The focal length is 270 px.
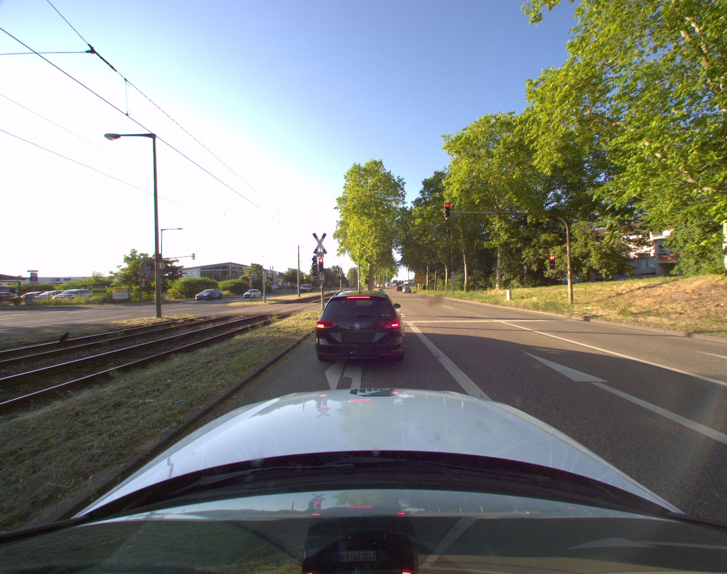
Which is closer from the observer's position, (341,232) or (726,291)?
(726,291)

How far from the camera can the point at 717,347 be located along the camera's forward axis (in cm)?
648

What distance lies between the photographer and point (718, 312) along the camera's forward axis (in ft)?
30.8

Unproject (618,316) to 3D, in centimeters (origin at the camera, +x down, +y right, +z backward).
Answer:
(122, 990, -1077)

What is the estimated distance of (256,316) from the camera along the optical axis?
571 inches

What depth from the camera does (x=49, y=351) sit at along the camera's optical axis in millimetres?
7825

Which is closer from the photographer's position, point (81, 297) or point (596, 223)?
point (596, 223)

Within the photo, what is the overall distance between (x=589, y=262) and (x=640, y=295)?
41.2 feet

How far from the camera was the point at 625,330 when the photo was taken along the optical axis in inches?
350

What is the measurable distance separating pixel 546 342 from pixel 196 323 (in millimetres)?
13773

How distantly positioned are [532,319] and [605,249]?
20.6m

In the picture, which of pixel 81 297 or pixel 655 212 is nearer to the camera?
pixel 655 212

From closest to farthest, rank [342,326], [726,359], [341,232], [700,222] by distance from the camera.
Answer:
1. [342,326]
2. [726,359]
3. [700,222]
4. [341,232]

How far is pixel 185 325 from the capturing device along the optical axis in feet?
39.2

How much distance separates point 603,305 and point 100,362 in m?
19.5

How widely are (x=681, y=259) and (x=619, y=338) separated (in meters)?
17.8

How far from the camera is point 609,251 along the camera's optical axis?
23765mm

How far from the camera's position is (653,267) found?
48.8 metres

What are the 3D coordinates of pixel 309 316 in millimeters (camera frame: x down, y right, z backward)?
(1438, -2754, -12735)

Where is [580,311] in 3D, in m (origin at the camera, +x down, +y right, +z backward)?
(1.17, 9.72, -12.46)

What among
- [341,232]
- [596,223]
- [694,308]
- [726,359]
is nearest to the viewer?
[726,359]

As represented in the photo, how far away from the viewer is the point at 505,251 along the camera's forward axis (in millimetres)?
31667

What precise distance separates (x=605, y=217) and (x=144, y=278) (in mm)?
50983
